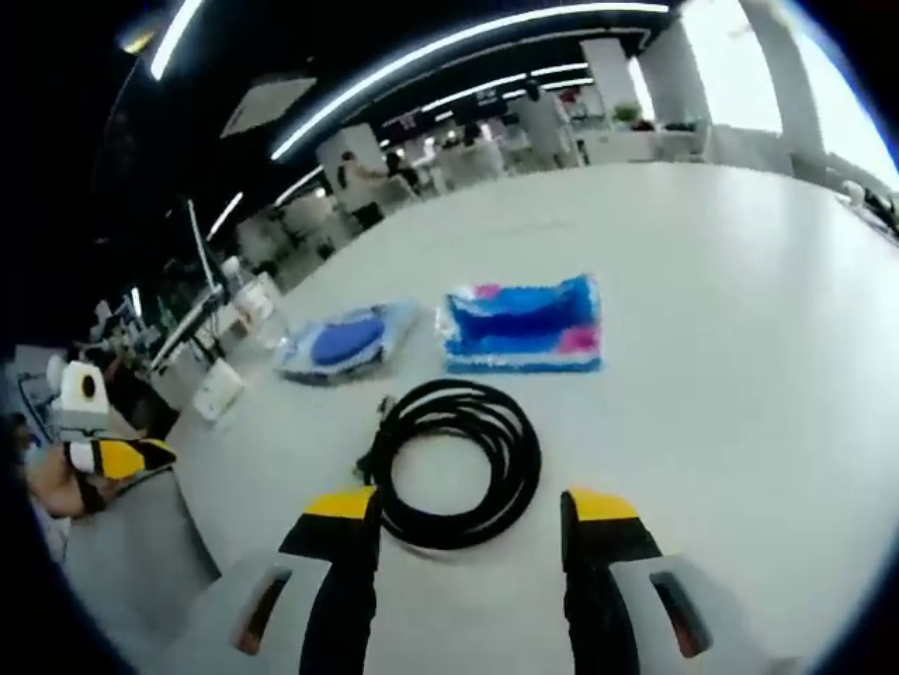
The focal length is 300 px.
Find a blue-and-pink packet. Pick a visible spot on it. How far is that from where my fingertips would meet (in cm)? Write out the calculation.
Where the fingertips would meet: pixel (489, 472), depth ≈ 12.8 cm
Blue-and-pink packet: pixel (527, 325), depth ≈ 23.4 cm
Forward = object depth − fingertip depth = 23.4 − 12.8 = 10.6 cm
Right of the fingertips ≈ 3.9 cm
Down from the fingertips ≈ -7.6 cm
Total distance = √(forward² + right² + down²) = √(10.6² + 3.9² + (-7.6)²) = 13.6 cm
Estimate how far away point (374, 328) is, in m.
0.324
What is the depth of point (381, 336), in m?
0.314
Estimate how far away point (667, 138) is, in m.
1.910
